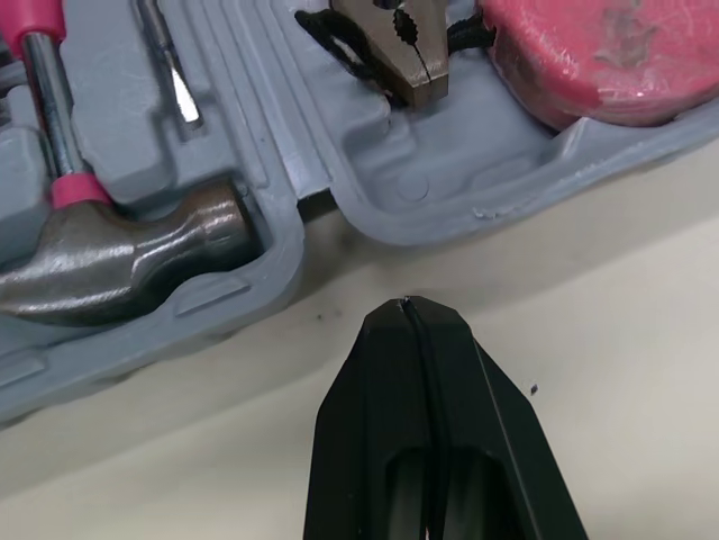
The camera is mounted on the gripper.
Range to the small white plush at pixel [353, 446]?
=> no small white plush in this image
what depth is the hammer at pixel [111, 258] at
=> 9.5 centimeters
